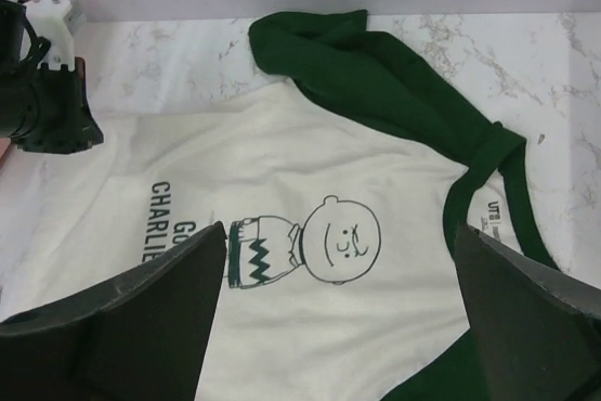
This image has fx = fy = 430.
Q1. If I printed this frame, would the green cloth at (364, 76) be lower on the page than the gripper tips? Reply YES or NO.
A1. NO

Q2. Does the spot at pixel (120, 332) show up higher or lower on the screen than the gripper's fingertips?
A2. lower

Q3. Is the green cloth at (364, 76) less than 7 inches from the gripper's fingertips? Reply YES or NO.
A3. NO

